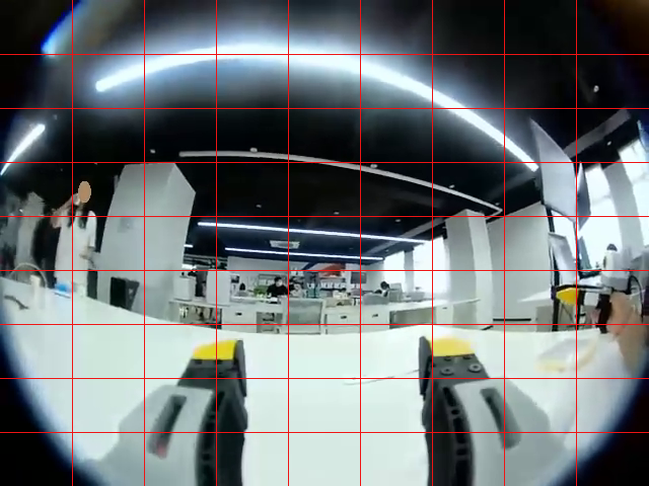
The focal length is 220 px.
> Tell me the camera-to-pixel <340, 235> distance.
5.24 m.
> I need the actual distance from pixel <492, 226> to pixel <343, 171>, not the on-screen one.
3.89 m.
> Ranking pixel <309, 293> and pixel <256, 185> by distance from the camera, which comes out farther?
Pixel <309, 293>.
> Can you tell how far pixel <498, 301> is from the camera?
3.54 m.
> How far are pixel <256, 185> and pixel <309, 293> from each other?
2.97 m.
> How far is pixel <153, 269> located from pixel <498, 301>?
6.24 m.
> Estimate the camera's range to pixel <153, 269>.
1.98 m.
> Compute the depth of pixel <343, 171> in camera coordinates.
3.03 m.
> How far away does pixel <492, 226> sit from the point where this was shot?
4.03 m.
